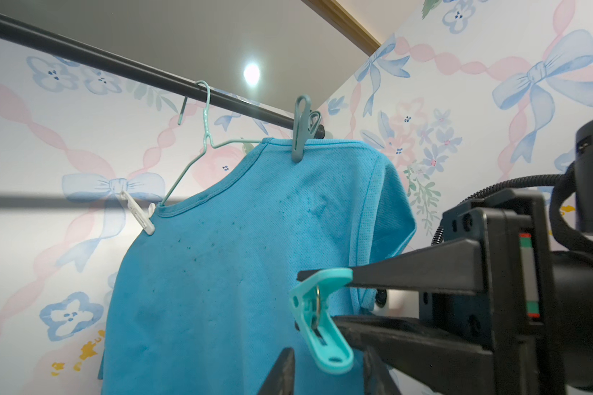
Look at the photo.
From where the picture was taken, the teal clothespin is about 9.9 cm away.
In the plane perpendicular to the gripper's axis, the tool must move to align with the teal clothespin by 0.9 cm left and 1.1 cm up.
